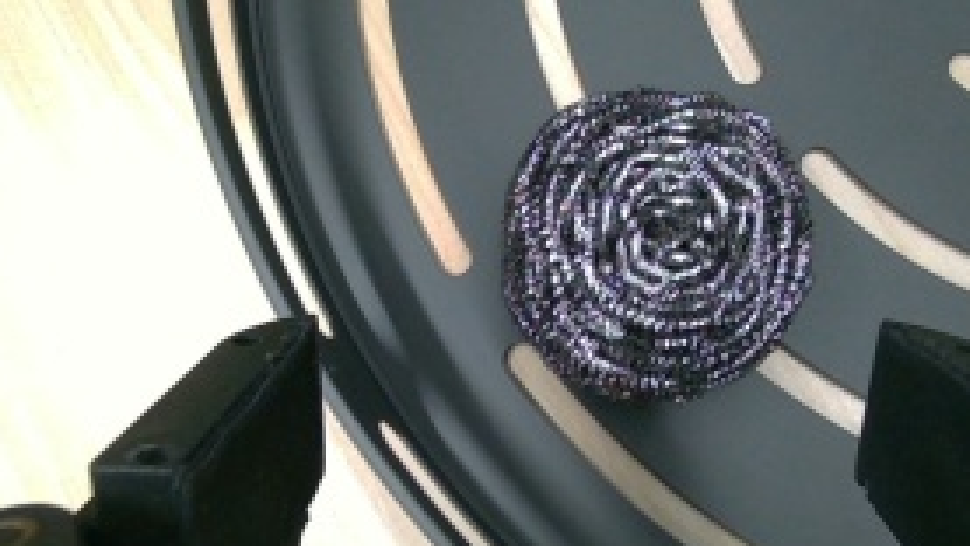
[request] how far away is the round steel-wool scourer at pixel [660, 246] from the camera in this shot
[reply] That's 0.136 metres.
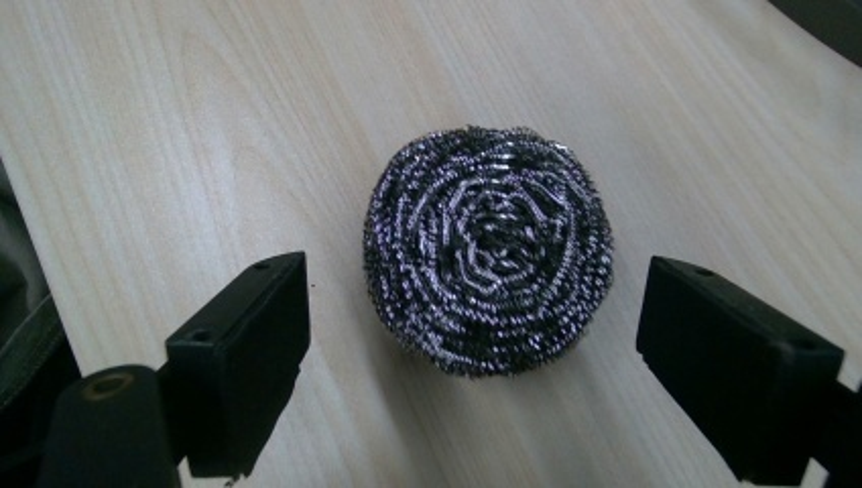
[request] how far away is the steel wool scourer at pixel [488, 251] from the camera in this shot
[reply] That's 0.102 metres.
